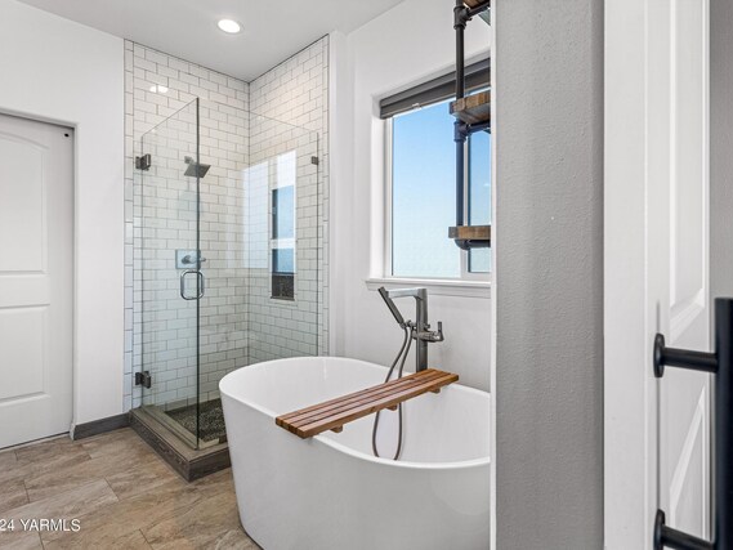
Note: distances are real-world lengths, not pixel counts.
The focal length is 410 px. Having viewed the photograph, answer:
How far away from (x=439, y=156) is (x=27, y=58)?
2.55m

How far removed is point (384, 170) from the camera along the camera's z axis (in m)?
2.74

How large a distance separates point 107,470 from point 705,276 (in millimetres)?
2818

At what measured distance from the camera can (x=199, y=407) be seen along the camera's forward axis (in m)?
2.42

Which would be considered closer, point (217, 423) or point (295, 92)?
point (217, 423)

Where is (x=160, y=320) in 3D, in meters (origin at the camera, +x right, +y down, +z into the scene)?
(-1.41, 0.31, 2.89)

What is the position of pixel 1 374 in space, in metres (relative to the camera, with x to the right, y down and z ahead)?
(-2.24, 0.61, 2.62)

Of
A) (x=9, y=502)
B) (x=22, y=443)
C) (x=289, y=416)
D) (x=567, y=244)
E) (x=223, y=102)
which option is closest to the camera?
(x=567, y=244)

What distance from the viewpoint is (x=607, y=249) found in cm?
37

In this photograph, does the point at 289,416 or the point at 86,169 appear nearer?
the point at 289,416

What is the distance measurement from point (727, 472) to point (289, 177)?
8.98 ft

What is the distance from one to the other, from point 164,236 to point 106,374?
1.02m

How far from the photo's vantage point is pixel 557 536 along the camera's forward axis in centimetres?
43

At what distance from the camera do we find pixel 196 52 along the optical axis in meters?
3.03

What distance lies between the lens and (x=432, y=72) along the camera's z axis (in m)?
2.30

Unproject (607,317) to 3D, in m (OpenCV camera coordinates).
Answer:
(0.22, 0.04, 0.37)

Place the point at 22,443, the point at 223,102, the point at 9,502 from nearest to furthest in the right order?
1. the point at 9,502
2. the point at 22,443
3. the point at 223,102

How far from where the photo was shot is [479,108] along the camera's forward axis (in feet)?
4.40

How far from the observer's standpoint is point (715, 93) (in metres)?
0.95

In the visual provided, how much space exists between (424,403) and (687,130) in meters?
1.69

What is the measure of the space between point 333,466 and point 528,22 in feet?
4.20

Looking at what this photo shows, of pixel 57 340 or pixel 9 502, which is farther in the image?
pixel 57 340

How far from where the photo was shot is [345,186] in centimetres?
279
